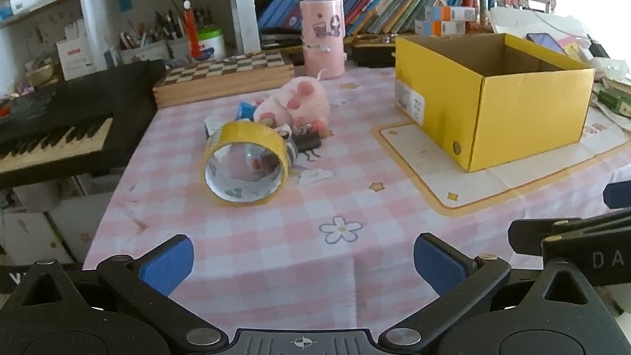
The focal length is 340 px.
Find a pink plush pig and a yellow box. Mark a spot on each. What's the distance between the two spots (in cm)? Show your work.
Pink plush pig: pixel (299, 104), depth ≈ 45.8 cm
Yellow box: pixel (494, 100), depth ≈ 32.8 cm
Difference across the image ≈ 21.4 cm
Depth difference = 45.8 − 32.8 = 13.0 cm
Distance = √(difference across the image² + depth difference²) = √(21.4² + 13.0²) = 25.0 cm
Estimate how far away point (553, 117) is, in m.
0.362
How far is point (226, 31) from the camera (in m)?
0.958
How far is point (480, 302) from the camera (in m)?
0.070
